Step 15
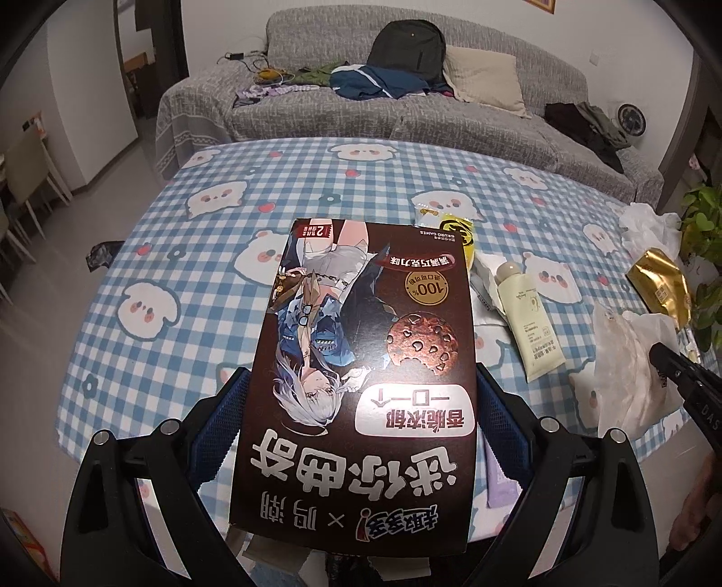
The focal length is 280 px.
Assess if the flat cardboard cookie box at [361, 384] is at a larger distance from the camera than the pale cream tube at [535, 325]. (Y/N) N.
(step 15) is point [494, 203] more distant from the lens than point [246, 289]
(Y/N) Y.
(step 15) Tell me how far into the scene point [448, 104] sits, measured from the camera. 33.8 in.
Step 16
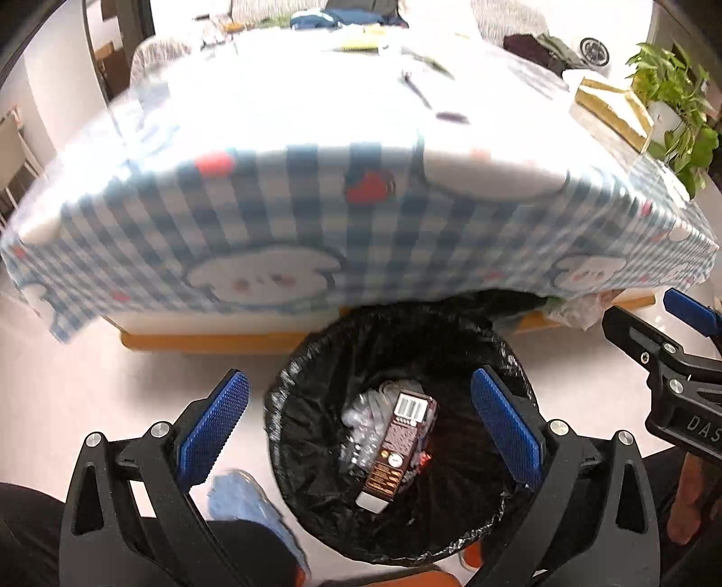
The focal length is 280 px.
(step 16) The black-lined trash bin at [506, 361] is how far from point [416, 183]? 9.2 in.
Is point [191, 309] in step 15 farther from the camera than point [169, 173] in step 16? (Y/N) Y.
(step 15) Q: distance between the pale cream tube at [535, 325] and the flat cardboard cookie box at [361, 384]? 9.1 in.
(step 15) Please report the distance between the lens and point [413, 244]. 5.2 in.
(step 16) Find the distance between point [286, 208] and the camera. 5.5 in.
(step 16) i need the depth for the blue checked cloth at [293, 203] 5.5 in.
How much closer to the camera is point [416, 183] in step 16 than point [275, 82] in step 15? 31.4 in.
